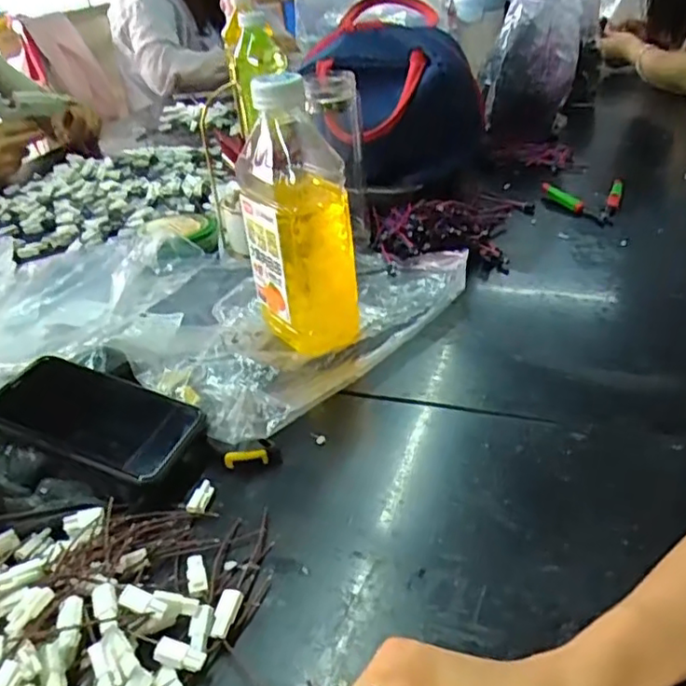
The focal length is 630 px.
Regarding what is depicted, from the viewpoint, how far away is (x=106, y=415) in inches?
17.80

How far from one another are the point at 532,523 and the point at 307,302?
25.6 cm

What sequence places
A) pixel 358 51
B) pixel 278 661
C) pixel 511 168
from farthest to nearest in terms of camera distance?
pixel 511 168
pixel 358 51
pixel 278 661

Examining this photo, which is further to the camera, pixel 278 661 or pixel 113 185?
pixel 113 185

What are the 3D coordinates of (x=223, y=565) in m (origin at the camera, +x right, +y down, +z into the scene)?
(-0.074, 0.137, 0.387)

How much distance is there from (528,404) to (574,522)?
114 mm

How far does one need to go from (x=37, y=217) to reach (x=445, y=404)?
0.735 meters

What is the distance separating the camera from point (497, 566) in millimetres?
367

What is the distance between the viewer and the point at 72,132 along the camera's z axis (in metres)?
1.173

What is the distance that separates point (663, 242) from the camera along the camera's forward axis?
68.8cm

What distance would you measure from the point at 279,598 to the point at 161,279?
17.18 inches

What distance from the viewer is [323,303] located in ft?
1.779

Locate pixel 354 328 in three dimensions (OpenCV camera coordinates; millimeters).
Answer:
(11, -13, 572)

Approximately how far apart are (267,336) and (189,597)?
0.271m

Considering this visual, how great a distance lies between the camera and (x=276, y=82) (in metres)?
0.475

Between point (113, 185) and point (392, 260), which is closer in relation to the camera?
point (392, 260)

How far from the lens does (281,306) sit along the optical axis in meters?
0.543

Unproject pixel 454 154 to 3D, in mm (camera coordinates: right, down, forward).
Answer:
(146, -248, 828)

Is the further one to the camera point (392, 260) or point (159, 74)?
point (159, 74)

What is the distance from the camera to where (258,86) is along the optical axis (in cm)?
47.4

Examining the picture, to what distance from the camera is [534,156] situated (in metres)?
0.949

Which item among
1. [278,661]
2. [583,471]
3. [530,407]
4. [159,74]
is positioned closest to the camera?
[278,661]

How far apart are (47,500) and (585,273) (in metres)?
0.540
